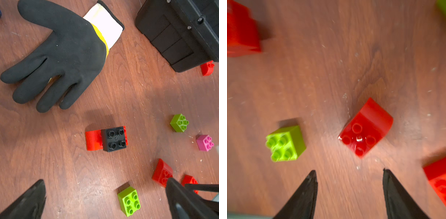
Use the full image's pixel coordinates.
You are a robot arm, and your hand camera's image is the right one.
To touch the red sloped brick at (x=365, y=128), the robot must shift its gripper 0.5 inches right, 0.8 inches up and 1.2 inches forward.
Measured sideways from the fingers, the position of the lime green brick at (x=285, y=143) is 2.9 inches left.
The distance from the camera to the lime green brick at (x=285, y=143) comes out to 5.4 inches.
